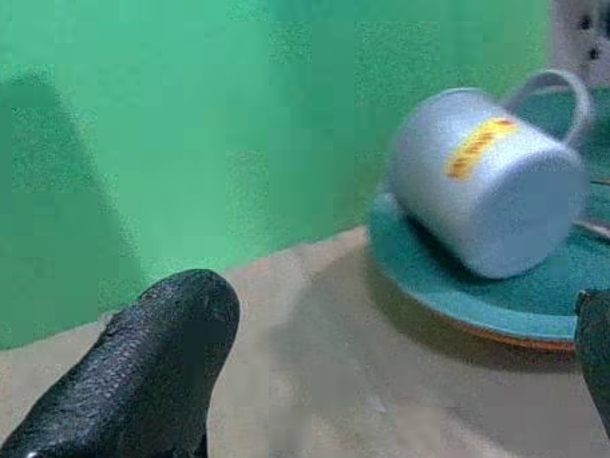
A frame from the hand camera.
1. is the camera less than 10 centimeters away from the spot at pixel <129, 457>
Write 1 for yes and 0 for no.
1
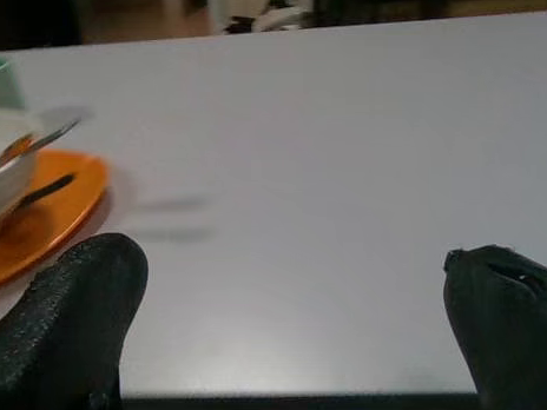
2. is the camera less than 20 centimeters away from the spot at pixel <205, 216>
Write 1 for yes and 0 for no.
0
